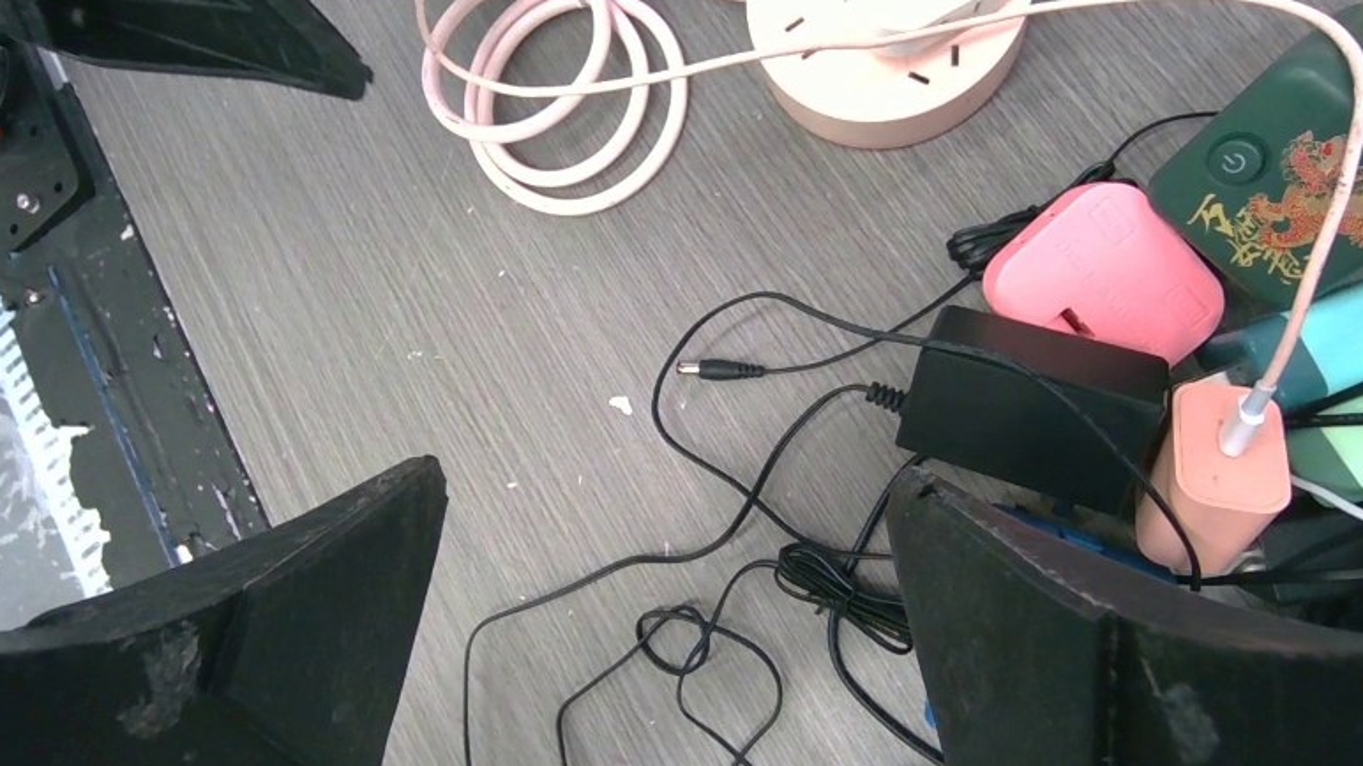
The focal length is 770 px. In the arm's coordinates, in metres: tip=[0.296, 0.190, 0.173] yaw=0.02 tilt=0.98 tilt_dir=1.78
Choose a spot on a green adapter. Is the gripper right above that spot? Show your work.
Green adapter: pixel (1240, 187)
Where the gripper would land: (774, 468)
Offset right in the image ≈ 0.143 m
Offset up in the image ≈ 0.081 m
Image right, in the arm's axes = (cos(yaw), sin(yaw)) = (cos(0.02), sin(0.02)) = (1.000, 0.020)
Image up, in the arm's axes = (-sin(yaw), cos(yaw)) = (-0.020, 1.000)
Move = offset right × image right + offset up × image up = 0.143 × (1.000, 0.020) + 0.081 × (-0.020, 1.000) = (0.141, 0.084) m
New position = tip + move = (0.296, 0.190) + (0.141, 0.084) = (0.437, 0.274) m
Distance to move = √(0.141² + 0.084²) = 0.164 m
Lined up (within 0.02 m)? 0.164 ≥ 0.02, so no
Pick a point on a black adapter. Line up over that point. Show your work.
Black adapter: pixel (986, 420)
Where the gripper would land: (774, 468)
Offset right in the image ≈ 0.073 m
Offset up in the image ≈ 0.016 m
Image right, in the arm's axes = (cos(yaw), sin(yaw)) = (cos(0.02), sin(0.02)) = (1.000, 0.020)
Image up, in the arm's axes = (-sin(yaw), cos(yaw)) = (-0.020, 1.000)
Move = offset right × image right + offset up × image up = 0.073 × (1.000, 0.020) + 0.016 × (-0.020, 1.000) = (0.073, 0.017) m
New position = tip + move = (0.296, 0.190) + (0.073, 0.017) = (0.369, 0.207) m
Distance to move = √(0.073² + 0.017²) = 0.075 m
Lined up before moving (within 0.02 m)? 0.075 ≥ 0.02, so no
